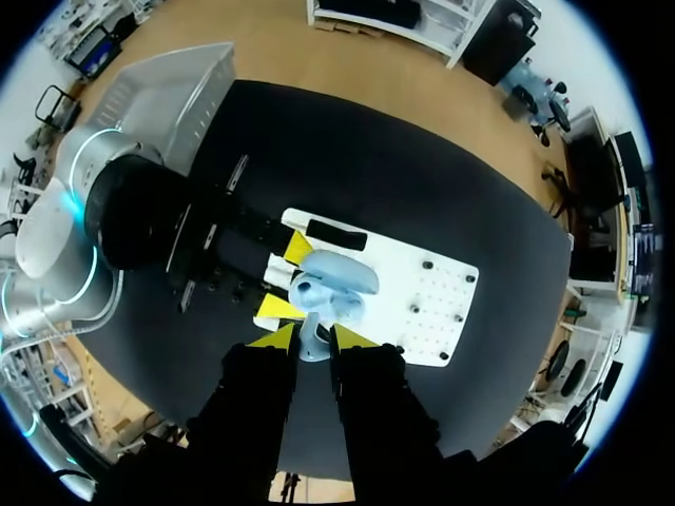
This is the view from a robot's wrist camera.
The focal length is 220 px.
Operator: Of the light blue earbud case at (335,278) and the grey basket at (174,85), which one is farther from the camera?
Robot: The more distant is the grey basket.
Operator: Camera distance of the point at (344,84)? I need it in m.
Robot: I'd estimate 1.07 metres.
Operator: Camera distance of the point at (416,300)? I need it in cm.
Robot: It's roughly 27 centimetres from the lens.
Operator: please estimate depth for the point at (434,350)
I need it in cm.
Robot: Somewhere near 27 centimetres.
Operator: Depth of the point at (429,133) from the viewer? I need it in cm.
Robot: I'd estimate 29 centimetres.
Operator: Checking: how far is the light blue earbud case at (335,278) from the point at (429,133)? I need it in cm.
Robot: Roughly 31 centimetres.
